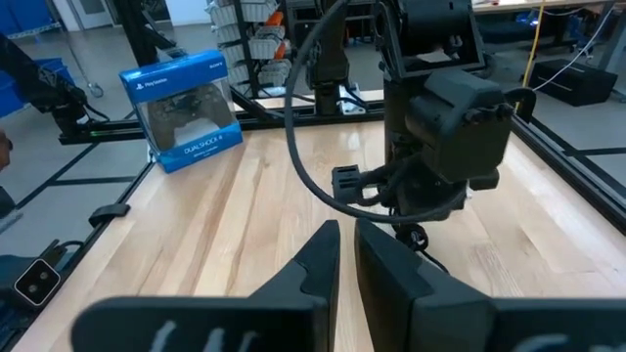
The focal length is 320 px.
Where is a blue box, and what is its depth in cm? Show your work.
Position in the image: (177, 88)
Edges: (169, 62), (208, 156)
Size in the image = √((208 − 169)² + (156 − 62)²) = 102 px
Real size ≈ 18.4 cm
Distance from the camera = focal length × real size / size in the image = 320 × 18.4 / 102 = 57.7 cm
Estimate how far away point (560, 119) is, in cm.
222.4
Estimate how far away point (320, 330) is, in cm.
4.3
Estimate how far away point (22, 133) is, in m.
2.967
